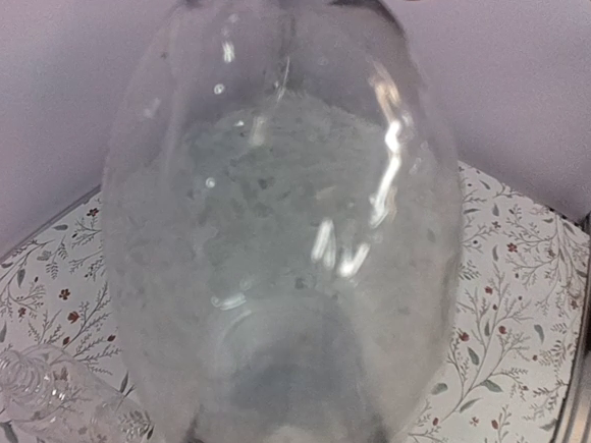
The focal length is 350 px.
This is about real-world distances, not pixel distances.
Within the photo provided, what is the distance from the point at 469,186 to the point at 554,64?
26.0cm

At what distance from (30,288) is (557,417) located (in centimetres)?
67.7

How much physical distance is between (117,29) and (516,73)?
63.7 centimetres

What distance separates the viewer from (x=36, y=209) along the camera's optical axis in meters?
0.442

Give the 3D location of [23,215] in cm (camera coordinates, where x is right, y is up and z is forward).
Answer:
(-42.1, 0.9, 42.6)

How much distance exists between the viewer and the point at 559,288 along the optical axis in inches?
15.37

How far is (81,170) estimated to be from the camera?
0.485 metres

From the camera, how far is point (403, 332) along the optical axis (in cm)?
34.2

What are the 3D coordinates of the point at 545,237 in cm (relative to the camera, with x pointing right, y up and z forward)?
(39.9, -2.6, 45.7)

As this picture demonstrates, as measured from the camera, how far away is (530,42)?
0.419m

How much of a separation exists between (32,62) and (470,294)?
645 millimetres

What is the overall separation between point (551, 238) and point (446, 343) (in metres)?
0.288

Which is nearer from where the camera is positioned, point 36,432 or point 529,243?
point 36,432

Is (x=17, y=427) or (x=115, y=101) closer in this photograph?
(x=17, y=427)

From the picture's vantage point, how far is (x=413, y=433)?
0.281m

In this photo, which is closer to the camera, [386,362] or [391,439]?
[391,439]

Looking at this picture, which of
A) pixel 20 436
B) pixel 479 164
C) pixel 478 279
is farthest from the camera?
pixel 479 164

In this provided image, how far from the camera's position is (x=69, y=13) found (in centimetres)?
34.3

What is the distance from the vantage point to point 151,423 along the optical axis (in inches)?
11.01

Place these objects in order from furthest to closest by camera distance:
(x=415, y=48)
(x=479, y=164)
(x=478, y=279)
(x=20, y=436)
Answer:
(x=479, y=164) → (x=415, y=48) → (x=478, y=279) → (x=20, y=436)

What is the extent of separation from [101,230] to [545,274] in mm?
640

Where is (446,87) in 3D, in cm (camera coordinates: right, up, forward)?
(28.0, 24.7, 56.8)

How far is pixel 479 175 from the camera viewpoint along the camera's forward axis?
1.810ft
